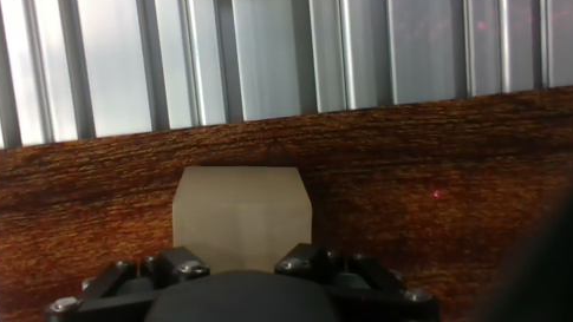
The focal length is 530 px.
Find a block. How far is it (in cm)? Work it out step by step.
Pixel: (241, 205)
Opposite edges: (173, 219), (311, 219)
Span in the image = 311 - 173 = 138 px
Physical span ≈ 5.1 cm
Distance = focal length × physical span / span in the image = 530 × 5.1 / 138 = 19.6 cm
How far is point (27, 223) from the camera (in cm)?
29.0
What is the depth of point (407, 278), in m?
0.29
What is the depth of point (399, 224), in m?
0.29
